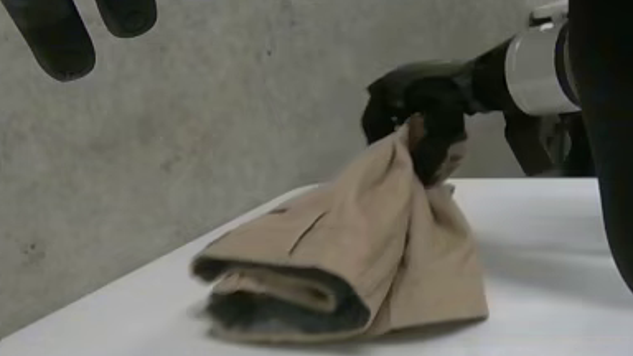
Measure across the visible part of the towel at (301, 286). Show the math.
True size ≈ 24.0 cm
Opposite edges: (213, 327), (460, 214)
Apparent size = sqrt((460 - 213)^2 + (327 - 214)^2) = 272 px
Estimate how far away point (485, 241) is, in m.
0.630
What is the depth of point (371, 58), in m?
1.157
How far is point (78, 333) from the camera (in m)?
0.638
